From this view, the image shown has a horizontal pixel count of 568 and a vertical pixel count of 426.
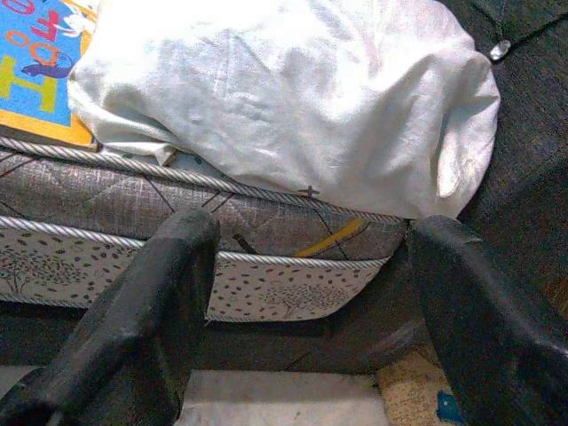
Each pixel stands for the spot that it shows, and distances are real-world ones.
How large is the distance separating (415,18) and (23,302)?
47.7cm

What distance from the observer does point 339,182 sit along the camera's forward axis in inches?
11.73

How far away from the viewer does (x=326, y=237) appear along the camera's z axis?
0.36m

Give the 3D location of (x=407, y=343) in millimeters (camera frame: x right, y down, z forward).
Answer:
(204, 222, 600)

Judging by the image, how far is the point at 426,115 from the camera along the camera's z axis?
27.9cm

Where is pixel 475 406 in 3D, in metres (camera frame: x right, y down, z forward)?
(0.037, 0.038, 0.070)

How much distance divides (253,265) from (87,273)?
0.16 metres

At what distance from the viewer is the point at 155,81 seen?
0.26 meters

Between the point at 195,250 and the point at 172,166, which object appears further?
the point at 172,166

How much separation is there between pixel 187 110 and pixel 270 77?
6.5 centimetres

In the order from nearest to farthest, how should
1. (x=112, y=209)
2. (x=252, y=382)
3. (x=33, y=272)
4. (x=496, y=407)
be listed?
(x=496, y=407) → (x=112, y=209) → (x=33, y=272) → (x=252, y=382)

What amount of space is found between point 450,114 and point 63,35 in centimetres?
36.0

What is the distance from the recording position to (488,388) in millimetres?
66

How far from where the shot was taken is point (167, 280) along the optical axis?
0.07 m

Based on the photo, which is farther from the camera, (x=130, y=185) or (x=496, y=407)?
(x=130, y=185)

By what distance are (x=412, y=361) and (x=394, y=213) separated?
0.47 meters

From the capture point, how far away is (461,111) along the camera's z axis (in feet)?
0.97

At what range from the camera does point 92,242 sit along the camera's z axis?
12.17 inches

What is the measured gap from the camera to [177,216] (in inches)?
3.55

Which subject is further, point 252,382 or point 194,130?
point 252,382

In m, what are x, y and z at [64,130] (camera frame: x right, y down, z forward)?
(-0.169, -0.061, 0.278)

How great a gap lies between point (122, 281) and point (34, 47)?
1.157ft

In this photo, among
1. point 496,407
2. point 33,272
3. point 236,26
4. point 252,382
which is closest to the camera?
point 496,407
